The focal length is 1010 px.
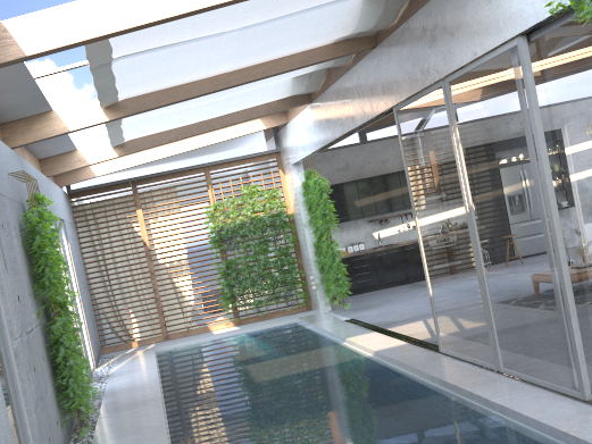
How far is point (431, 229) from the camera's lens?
10.6m

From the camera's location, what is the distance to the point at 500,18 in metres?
7.80

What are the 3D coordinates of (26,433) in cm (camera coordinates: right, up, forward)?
(-209, -164, 761)

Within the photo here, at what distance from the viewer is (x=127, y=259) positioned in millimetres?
18847

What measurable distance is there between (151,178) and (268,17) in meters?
11.0

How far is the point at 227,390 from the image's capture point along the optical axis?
1180cm

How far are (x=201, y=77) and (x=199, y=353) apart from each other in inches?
251

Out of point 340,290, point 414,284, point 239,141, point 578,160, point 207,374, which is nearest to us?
point 578,160

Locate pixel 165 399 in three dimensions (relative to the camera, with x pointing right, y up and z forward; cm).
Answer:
(-158, -214, 1202)

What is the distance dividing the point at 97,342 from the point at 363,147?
7.08m

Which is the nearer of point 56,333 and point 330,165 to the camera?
point 56,333

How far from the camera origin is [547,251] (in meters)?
7.77

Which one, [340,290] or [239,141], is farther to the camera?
[239,141]

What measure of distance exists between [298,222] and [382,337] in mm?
5889

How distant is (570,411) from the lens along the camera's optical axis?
7.35m

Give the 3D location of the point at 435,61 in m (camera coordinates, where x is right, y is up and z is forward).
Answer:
(1.27, 1.45, 9.45)

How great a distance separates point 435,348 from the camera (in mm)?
11530

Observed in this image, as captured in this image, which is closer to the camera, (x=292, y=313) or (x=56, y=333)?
(x=56, y=333)

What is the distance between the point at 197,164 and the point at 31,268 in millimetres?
9663

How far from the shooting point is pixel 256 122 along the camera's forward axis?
704 inches

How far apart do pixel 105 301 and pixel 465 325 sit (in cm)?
1014

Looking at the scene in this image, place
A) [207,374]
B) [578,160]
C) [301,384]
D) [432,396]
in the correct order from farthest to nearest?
[207,374] > [301,384] > [432,396] > [578,160]

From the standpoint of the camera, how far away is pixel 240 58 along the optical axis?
33.2 feet
